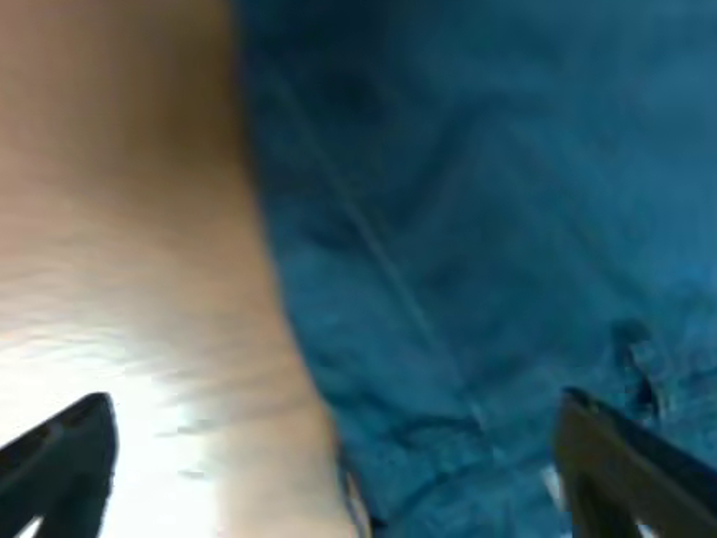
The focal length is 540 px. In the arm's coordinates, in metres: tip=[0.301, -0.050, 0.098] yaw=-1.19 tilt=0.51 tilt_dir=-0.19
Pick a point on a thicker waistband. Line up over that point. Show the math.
Thicker waistband: pixel (714, 398)
Going straight down, the gripper lands at: (247, 332)
Gap right in the image: about 0.210 m
Gap up in the image: about -0.037 m
Image right, in the arm's axes = (cos(yaw), sin(yaw)) = (cos(-1.19), sin(-1.19)) = (0.372, -0.928)
Image up, in the arm's axes = (-sin(yaw), cos(yaw)) = (0.928, 0.372)
Move = gap right * image right + gap up * image up = 0.210 * (0.372, -0.928) + (-0.037) * (0.928, 0.372) = (0.044, -0.209) m
Goal = tip + move = (0.301, -0.050) + (0.044, -0.209) = (0.345, -0.259) m
Distance to move = sqrt(0.044^2 + (-0.209)^2) = 0.214 m
Lined up before the move (within 0.02 m)? 0.214 >= 0.02, so no
